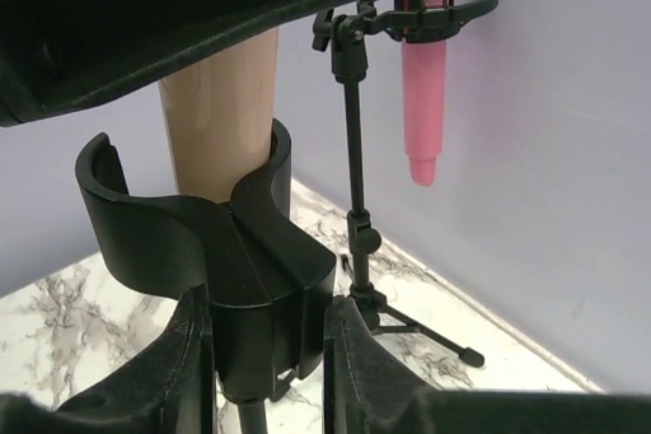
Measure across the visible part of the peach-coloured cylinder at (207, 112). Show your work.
Actual span ≈ 3.2 cm
Endpoints: (165, 109), (273, 117)
Span in pixels = sqrt((273 - 165)^2 + (117 - 109)^2) = 108 px
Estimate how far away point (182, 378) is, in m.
0.085
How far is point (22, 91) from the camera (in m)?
0.092
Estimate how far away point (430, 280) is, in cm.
55.8
